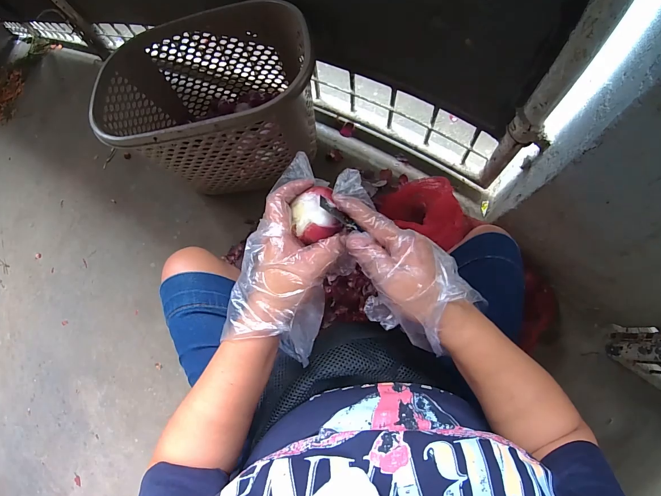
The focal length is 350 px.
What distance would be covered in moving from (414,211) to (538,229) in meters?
0.31

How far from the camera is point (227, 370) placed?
0.925ft

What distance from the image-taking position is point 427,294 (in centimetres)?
26.3

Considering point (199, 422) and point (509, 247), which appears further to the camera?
point (509, 247)

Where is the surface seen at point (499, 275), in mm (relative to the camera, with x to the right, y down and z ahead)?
(247, 34, 463)

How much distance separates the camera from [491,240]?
1.605 feet

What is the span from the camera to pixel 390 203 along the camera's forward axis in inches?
32.69

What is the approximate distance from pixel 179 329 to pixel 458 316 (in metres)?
0.34

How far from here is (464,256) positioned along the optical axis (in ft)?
1.61

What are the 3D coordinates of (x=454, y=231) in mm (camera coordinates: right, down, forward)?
(244, -35, 657)

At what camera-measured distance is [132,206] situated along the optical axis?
92.2cm

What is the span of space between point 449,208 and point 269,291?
496mm

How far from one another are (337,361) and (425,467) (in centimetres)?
16.3

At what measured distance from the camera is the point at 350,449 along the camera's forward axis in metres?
0.22

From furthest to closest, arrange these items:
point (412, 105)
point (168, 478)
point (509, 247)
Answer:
point (412, 105) > point (509, 247) > point (168, 478)

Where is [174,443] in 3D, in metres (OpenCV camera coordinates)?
(-0.141, 0.180, 0.261)

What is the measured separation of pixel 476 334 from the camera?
0.27m

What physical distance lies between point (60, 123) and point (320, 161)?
1107 millimetres

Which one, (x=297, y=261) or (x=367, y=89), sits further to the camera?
(x=367, y=89)

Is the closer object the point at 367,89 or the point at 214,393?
the point at 214,393

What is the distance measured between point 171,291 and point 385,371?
29.7 cm

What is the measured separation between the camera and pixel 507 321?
47.2cm

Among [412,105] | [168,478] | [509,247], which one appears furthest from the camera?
[412,105]
